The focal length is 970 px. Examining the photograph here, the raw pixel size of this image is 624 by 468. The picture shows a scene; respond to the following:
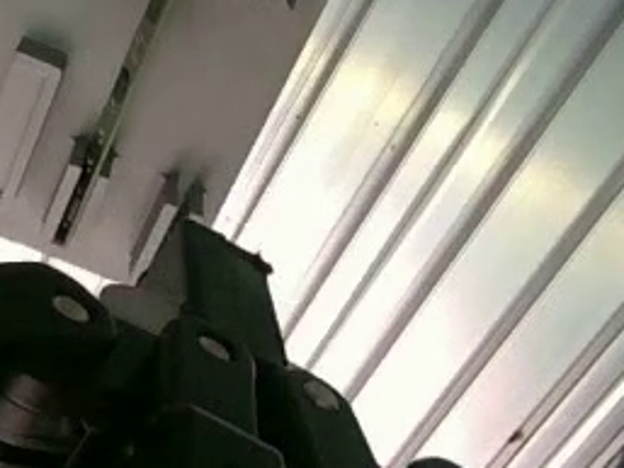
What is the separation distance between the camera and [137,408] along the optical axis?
113 mm

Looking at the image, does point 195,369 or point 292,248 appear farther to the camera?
point 292,248

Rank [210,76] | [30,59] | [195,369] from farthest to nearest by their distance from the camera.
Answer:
[210,76] → [30,59] → [195,369]

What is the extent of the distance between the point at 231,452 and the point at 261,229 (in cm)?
28.1

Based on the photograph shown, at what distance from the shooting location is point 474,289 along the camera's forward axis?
398 mm

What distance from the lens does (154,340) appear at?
12.6 cm

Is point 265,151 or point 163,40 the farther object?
point 265,151

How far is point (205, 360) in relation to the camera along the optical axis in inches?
4.75

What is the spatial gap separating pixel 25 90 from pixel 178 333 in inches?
8.86

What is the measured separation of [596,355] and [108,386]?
33.9 centimetres

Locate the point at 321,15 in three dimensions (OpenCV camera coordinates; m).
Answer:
(0.002, -0.074, 0.344)

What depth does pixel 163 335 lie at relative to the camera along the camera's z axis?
125 mm

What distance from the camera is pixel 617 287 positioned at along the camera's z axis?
403 mm

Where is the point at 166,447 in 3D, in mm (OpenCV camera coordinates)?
(-15, 21, 95)

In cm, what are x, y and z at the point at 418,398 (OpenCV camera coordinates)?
(4.5, 7.1, 42.0)

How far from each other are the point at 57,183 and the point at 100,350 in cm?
24.0

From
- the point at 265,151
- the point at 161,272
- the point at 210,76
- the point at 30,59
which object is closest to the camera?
the point at 161,272

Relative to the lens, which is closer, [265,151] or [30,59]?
[30,59]

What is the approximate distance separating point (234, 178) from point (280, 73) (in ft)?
0.14

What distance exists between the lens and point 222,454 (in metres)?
0.10

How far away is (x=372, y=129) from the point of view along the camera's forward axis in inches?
14.33

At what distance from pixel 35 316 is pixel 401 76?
264 millimetres

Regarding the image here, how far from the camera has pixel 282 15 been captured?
1.098 feet
